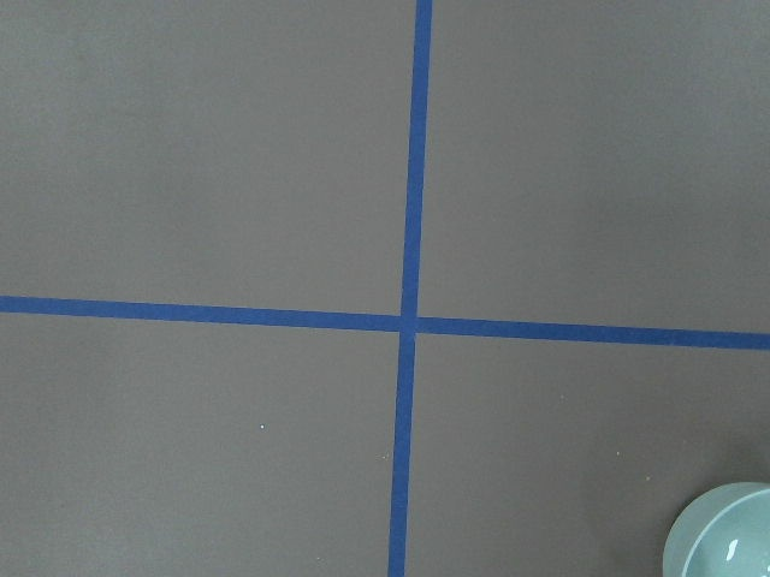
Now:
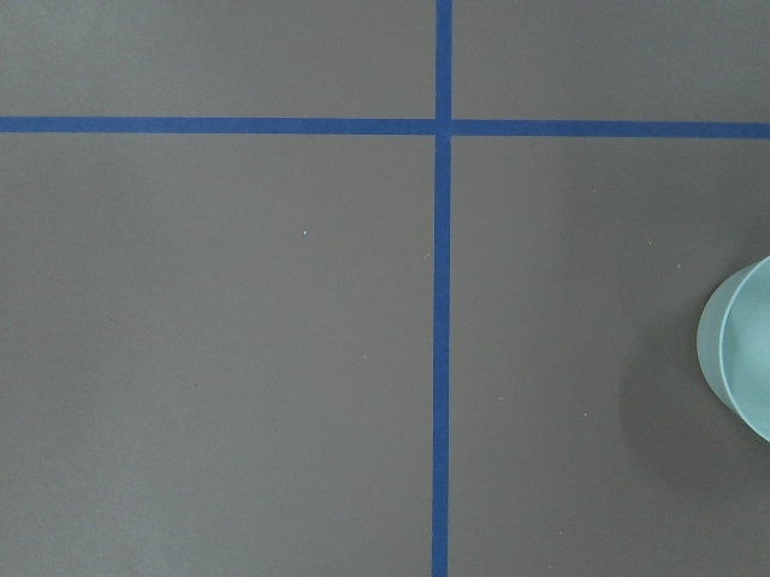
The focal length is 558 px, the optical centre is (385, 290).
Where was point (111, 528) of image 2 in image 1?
out of view
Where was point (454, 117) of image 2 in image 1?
[419, 315]
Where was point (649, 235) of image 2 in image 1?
[617, 444]
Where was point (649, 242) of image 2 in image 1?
[617, 451]
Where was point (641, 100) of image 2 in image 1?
[612, 305]
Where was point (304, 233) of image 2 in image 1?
[267, 424]
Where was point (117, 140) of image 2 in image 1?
[94, 323]
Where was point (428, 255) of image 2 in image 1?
[389, 452]
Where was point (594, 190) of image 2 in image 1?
[561, 395]
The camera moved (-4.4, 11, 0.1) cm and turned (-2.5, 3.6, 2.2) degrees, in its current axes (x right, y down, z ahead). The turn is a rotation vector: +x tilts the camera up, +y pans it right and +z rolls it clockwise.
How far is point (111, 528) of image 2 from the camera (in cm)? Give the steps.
Match in image 1: out of view, so can't triangulate
Depth ≈ 35.9 cm
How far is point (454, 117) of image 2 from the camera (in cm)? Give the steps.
Match in image 1: (419, 315)
Lens distortion: small
Corrected for the turn = (419, 315) rotated by (2.5, -3.6, -2.2) degrees = (384, 290)
Parallax in y = 290 - 117 = 173 px
Pixels from centre = 290 - 290 = 0 px
Depth = (focal length × move down - pixels from centre × move ahead) / parallax = (558 × 11 - 0 × 0.1) / 173 = (6138 - 0) / 173 = 6138 / 173 = 35.5 cm
